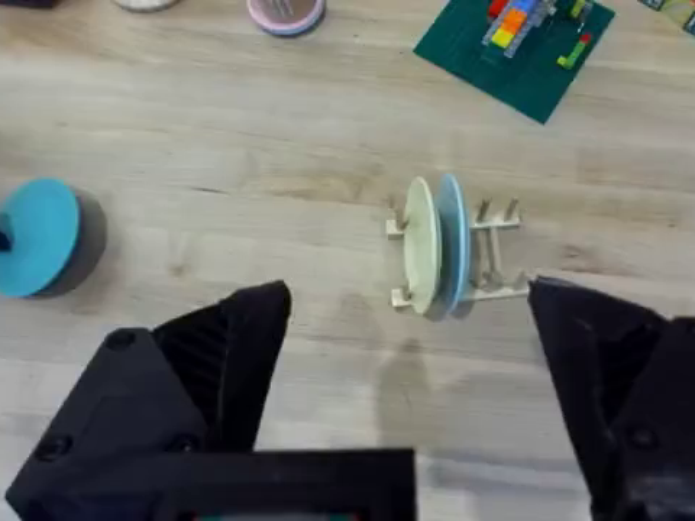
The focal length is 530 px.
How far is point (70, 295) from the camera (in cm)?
50.0
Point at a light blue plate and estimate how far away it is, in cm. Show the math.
Position in the image: (38, 217)
Opposite edges: (22, 296), (46, 179)
Apparent size = √((46 − 22)² + (296 − 179)²) = 119 px
Actual size ≈ 11.4 cm
Distance = focal length × actual size / apparent size = 530 × 11.4 / 119 = 50.8 cm
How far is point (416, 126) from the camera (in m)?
0.544
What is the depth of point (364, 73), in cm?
56.1
